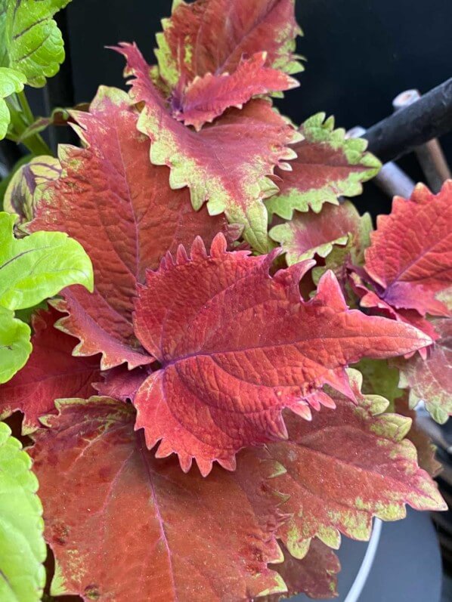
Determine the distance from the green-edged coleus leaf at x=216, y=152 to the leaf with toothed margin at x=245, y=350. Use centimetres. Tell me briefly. It's about 9.5 cm.
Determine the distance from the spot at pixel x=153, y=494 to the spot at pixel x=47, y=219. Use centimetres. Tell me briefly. It's about 10.6 cm.
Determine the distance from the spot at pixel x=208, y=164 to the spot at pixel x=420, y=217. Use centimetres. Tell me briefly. It's about 9.2 cm.
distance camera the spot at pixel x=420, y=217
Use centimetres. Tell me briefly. It's 36.8 cm away.
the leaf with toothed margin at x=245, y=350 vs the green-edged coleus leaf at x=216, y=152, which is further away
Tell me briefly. The green-edged coleus leaf sits farther back.
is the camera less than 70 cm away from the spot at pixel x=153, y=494 yes
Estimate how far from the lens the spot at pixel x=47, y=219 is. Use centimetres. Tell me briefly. It's 32.4 cm away.
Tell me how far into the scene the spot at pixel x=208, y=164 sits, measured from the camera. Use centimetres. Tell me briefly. I'd say 34.7 cm.
